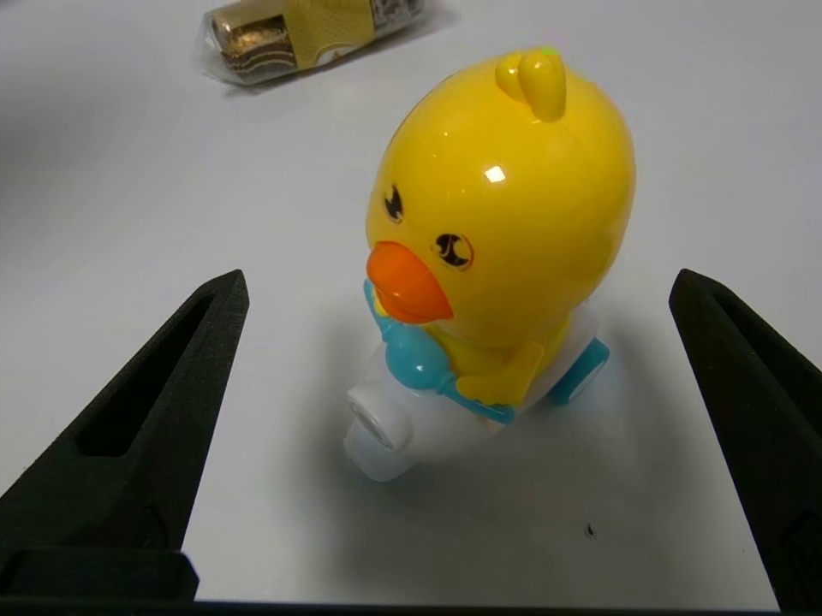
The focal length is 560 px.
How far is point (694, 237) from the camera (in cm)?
24.6
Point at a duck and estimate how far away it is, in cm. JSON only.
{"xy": [499, 222], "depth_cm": 9.6}
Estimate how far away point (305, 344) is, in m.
0.22
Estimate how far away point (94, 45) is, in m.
0.32
